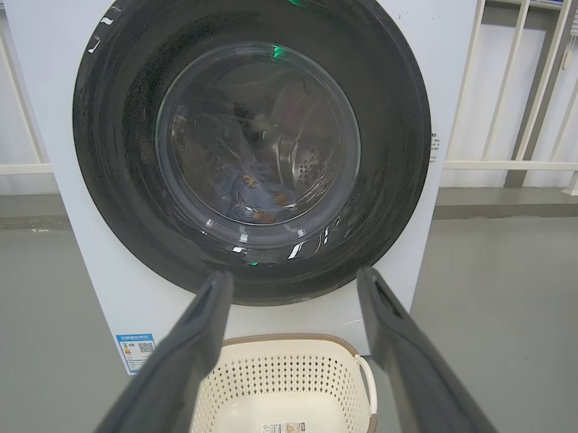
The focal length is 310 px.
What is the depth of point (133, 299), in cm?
51.7
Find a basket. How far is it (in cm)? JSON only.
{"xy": [286, 409], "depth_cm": 56.4}
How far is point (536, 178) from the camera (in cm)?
153.8
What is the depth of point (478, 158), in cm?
139.3
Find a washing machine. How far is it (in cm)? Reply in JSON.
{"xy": [243, 117], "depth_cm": 45.0}
